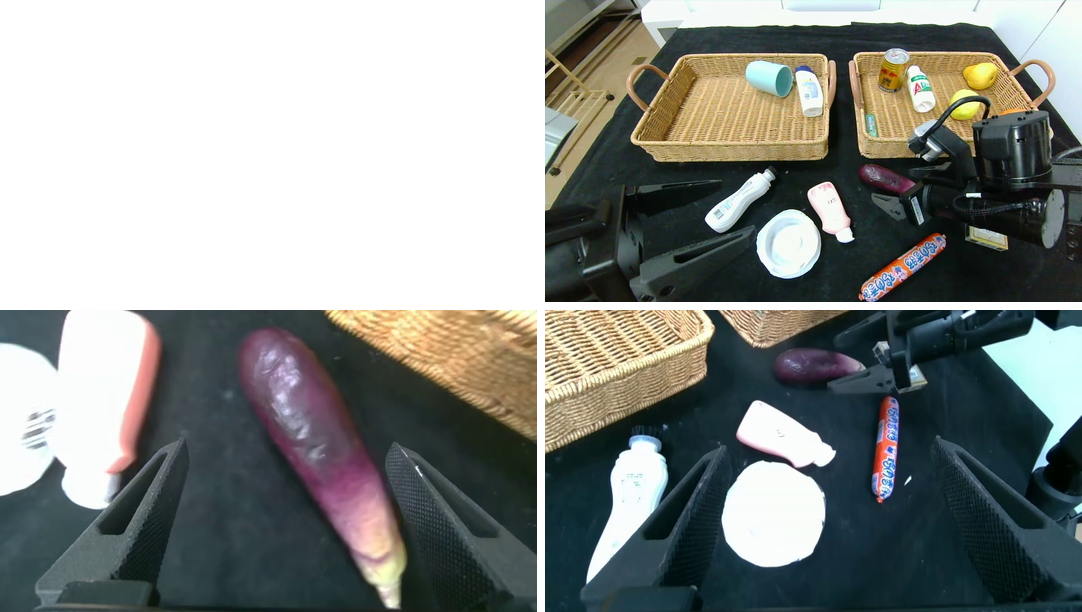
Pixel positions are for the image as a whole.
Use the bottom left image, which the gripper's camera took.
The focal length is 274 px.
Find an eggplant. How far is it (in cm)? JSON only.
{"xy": [310, 427], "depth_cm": 12.8}
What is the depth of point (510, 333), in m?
0.103
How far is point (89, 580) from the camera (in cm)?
6.6
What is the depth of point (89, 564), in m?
0.070
